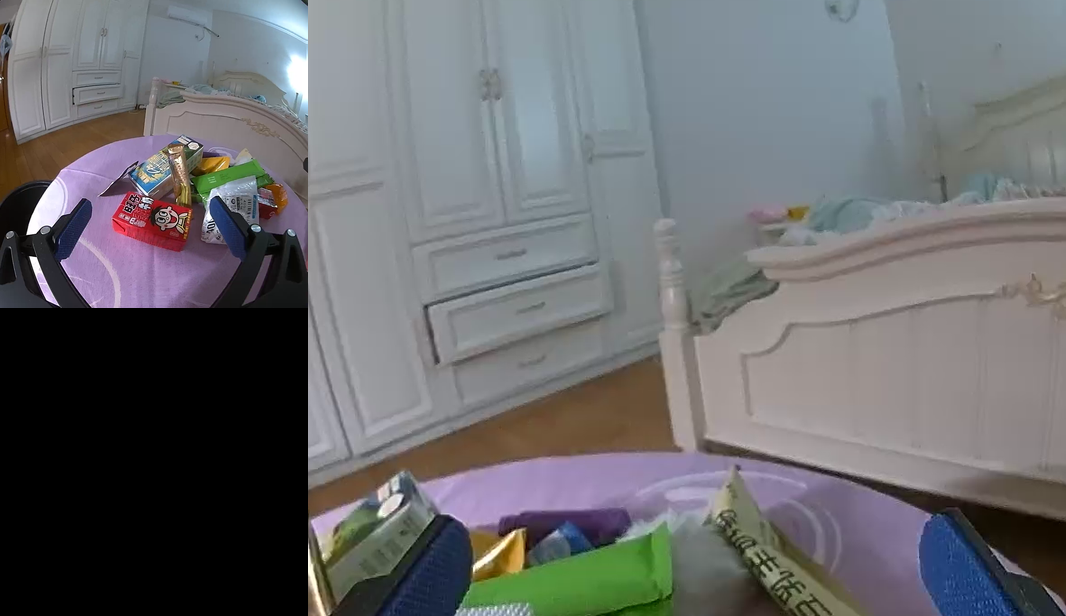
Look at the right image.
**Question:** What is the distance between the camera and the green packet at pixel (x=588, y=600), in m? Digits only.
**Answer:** 0.20

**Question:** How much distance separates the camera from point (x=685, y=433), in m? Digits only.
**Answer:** 1.43

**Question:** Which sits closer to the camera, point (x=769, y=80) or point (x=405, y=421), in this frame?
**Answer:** point (x=405, y=421)

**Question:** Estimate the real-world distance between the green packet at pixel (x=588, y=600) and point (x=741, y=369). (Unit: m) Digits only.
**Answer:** 1.10

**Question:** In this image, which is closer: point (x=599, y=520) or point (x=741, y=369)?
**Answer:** point (x=599, y=520)

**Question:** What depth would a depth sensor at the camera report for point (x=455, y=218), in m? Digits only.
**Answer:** 2.11

